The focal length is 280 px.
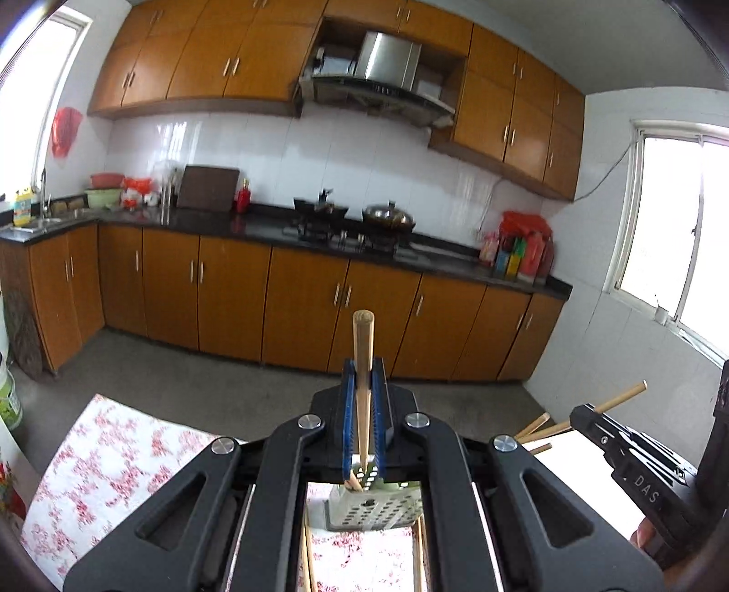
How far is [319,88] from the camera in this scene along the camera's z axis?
119.4 centimetres

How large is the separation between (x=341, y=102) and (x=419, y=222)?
37.98 inches

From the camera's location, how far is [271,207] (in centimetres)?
168.7

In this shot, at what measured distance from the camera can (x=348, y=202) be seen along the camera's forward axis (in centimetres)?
176.0

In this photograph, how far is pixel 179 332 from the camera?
1326 mm

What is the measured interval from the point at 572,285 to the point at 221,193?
8.002 ft

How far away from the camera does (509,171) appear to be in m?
1.56

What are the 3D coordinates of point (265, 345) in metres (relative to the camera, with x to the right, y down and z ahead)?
(-0.524, 0.266, 1.427)

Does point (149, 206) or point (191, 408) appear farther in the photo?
point (149, 206)

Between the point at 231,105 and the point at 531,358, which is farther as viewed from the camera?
the point at 531,358

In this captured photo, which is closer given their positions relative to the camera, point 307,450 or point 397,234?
point 307,450

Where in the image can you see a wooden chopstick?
(363, 345)

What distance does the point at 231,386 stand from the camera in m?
1.28

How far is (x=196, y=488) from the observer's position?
47mm

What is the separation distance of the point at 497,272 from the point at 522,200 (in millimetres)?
726

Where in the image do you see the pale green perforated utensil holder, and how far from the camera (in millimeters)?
(377, 512), 261 millimeters

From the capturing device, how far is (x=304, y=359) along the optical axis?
4.892 feet

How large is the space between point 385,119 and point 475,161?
662 millimetres

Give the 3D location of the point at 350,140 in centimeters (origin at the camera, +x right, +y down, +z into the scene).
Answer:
(-8.8, -100.3, 161.6)
